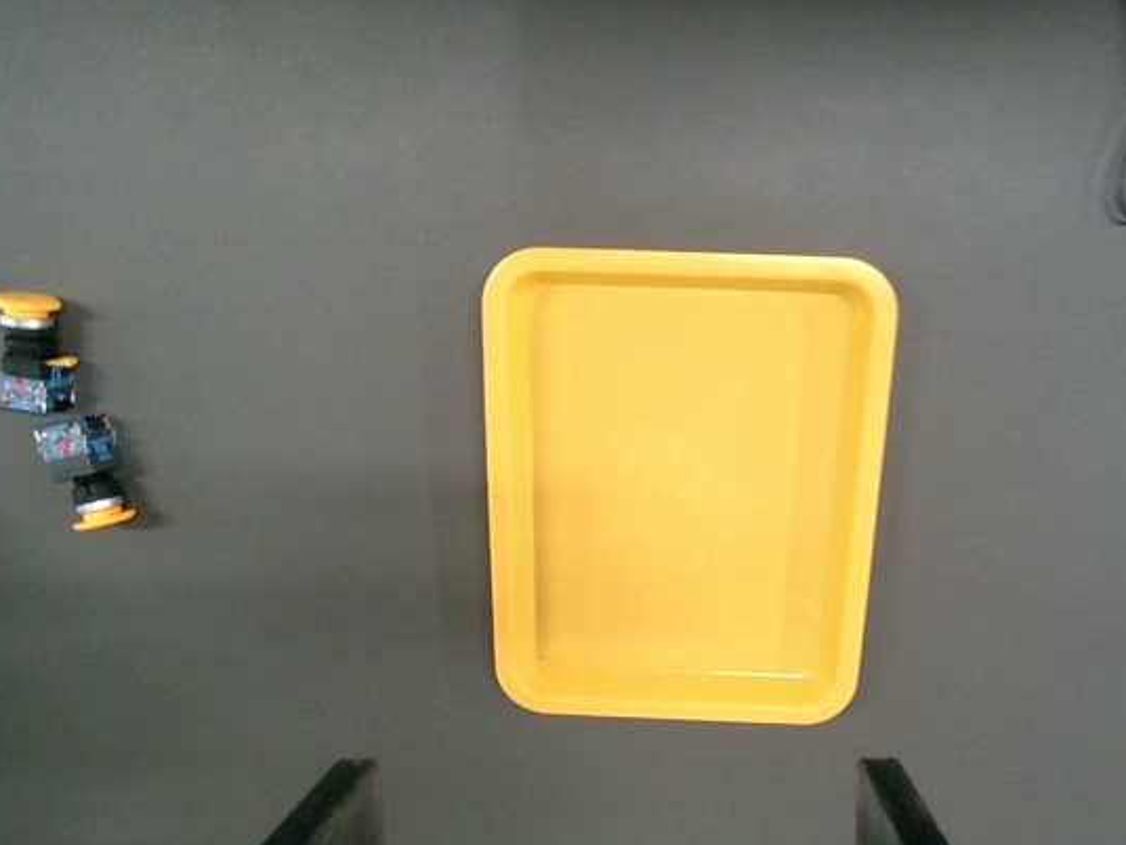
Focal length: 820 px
Checking: how far is the yellow-orange cap at pixel (13, 303) from my camera right now?
a. 166mm
b. 299mm
c. 537mm
d. 92mm
c. 537mm
What does the yellow tray at pixel (685, 404) measure across?
a. 121mm
b. 265mm
b. 265mm
How far is the yellow tray at pixel (685, 404) from me, looking through this camera?
a. 972mm
b. 564mm
c. 327mm
b. 564mm
